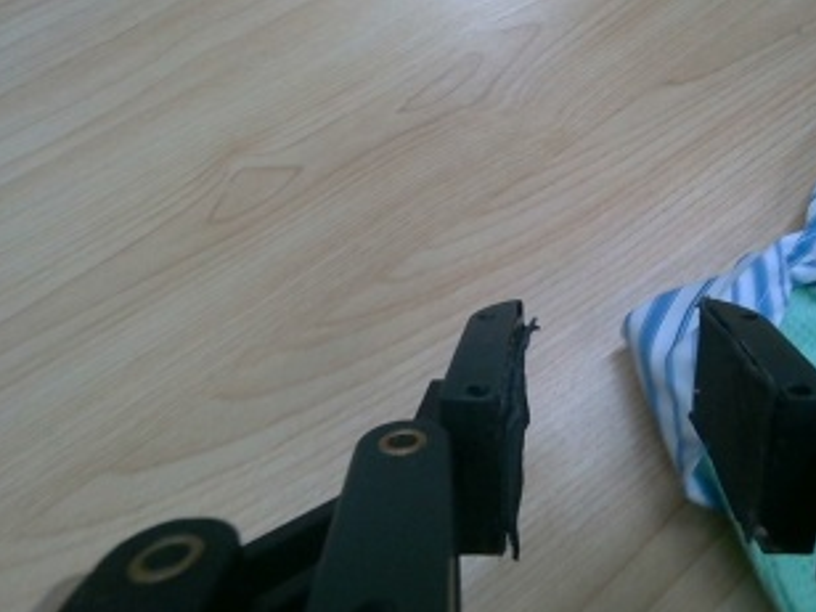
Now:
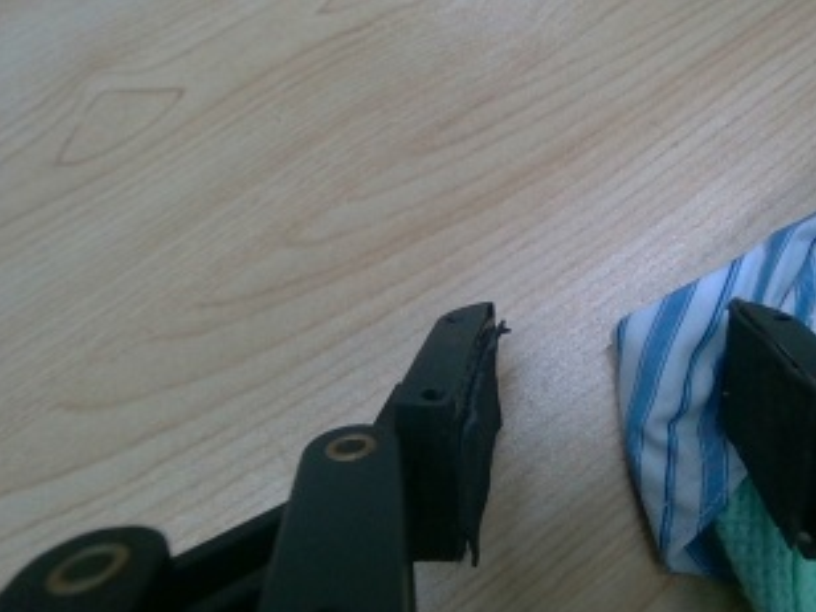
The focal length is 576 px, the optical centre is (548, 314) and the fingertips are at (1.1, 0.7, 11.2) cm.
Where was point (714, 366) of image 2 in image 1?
[688, 364]
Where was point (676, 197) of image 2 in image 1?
[667, 248]
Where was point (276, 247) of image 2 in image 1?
[373, 282]
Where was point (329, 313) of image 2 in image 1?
[412, 331]
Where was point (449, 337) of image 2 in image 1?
[484, 335]
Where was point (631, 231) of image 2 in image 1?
[635, 272]
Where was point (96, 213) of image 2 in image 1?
[239, 257]
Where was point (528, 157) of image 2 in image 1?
[557, 219]
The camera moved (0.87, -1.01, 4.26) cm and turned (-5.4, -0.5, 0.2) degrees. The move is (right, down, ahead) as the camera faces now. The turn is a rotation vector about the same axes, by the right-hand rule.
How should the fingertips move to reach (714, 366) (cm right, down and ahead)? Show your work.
Same point in image 1: (688, 364)
Lens distortion: small
With the camera's turn undone = (688, 364) rotated by (5.4, 0.5, -0.2) degrees = (693, 309)
Shift in y = 309 - 366 = -57 px
Pixels from centre = 309 - 314 = -5 px
Depth = (focal length * move down - pixels from centre * move ahead) / shift = (576 * (-1.01) - (-5) * 4.26) / (-57) = (-581.76 - (-21.3)) / (-57) = -560.46 / (-57) = 9.8 cm
Right of the camera = (x - centre x) * depth / focal length = (714 - 548) * 9.8 / 576 = 2.8 cm
Down from the camera = (y - centre y) * depth / focal length = (366 - 314) * 9.8 / 576 = 0.9 cm
From the fingertips = (right, down, depth) - fingertips = (2.8, 0.9, 9.8) - (1.1, 0.7, 11.2) = (1.7, 0.2, -1.4) cm
Between the fingers? yes
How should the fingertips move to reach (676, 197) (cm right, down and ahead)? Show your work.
Same point in image 1: (667, 248)
Lens distortion: small
With the camera's turn undone = (667, 248) rotated by (5.4, 0.5, -0.2) degrees = (674, 192)
Shift in y = 192 - 197 = -5 px, too small to triangulate
Depth ≈ 12.7 cm
Right of the camera = (x - centre x) * depth / focal length = (676 - 548) * 12.7 / 576 = 2.8 cm
Down from the camera = (y - centre y) * depth / focal length = (197 - 314) * 12.7 / 576 = -2.6 cm
From the fingertips = (right, down, depth) - fingertips = (2.8, -2.6, 12.7) - (1.1, 0.7, 11.2) = (1.7, -3.3, 1.5) cm
Between the fingers? no
